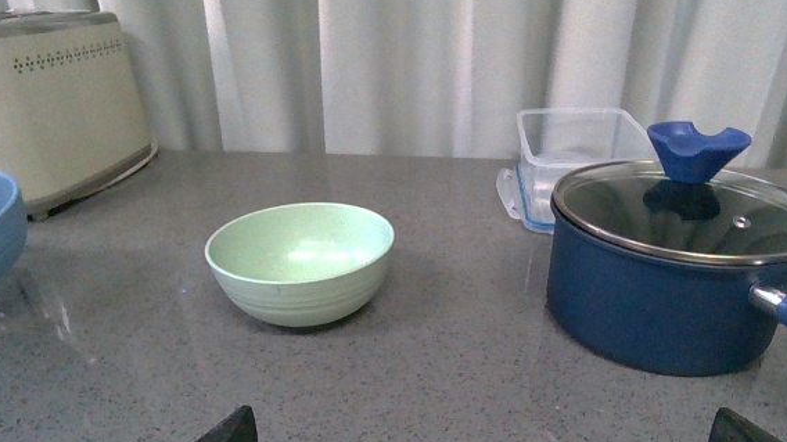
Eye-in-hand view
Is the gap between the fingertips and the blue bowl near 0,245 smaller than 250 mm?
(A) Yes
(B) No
(B) No
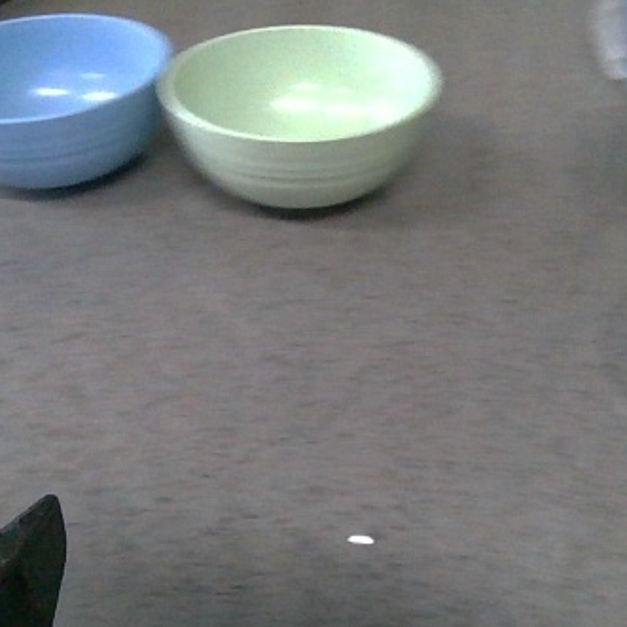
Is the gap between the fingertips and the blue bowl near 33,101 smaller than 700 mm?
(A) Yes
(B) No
(A) Yes
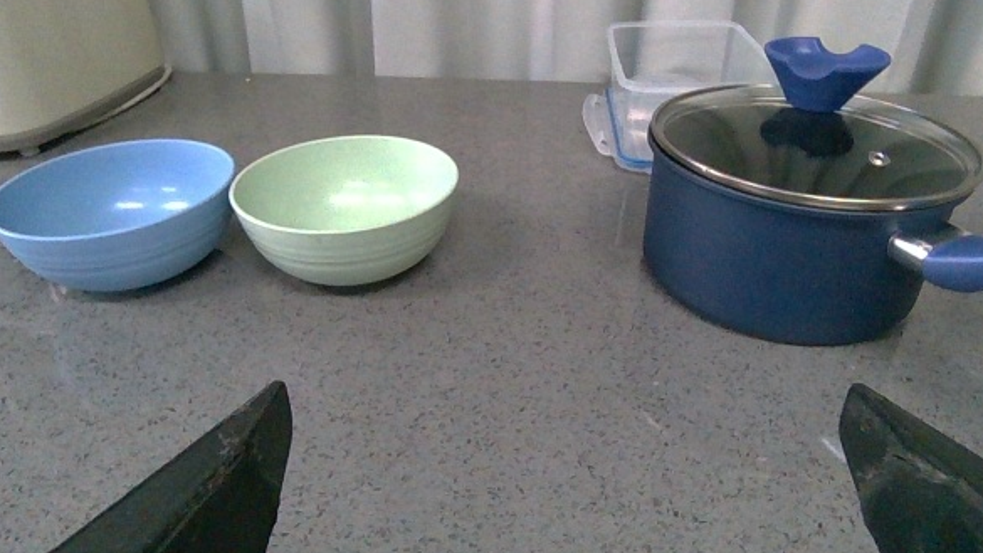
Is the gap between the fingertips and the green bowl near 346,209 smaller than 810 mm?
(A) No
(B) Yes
(B) Yes
